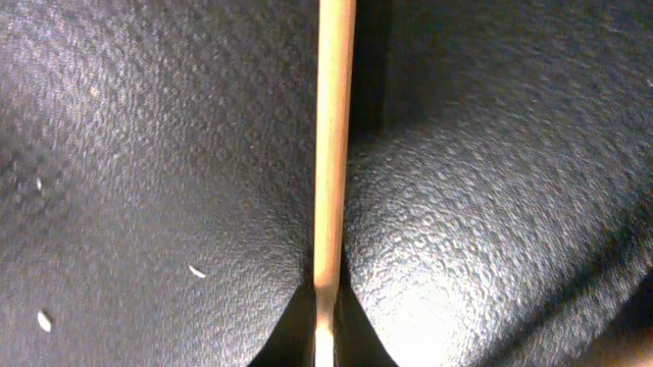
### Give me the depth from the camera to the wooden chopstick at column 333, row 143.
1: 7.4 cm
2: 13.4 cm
1

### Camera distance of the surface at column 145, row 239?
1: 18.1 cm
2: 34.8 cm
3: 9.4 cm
3

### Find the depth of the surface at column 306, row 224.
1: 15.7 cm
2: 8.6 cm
2

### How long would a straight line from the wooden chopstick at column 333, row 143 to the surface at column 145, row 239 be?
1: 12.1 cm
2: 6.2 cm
2

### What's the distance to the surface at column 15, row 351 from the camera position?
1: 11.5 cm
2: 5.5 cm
1

